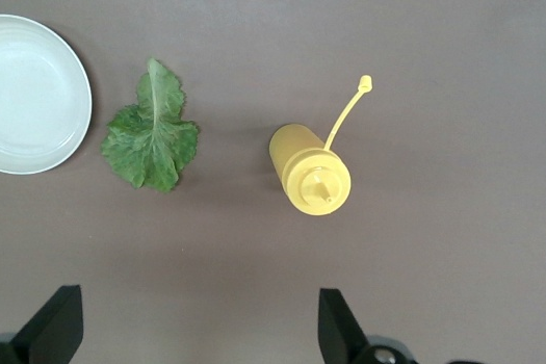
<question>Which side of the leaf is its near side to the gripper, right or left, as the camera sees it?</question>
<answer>right</answer>
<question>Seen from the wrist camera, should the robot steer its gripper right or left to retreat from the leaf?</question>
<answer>right</answer>
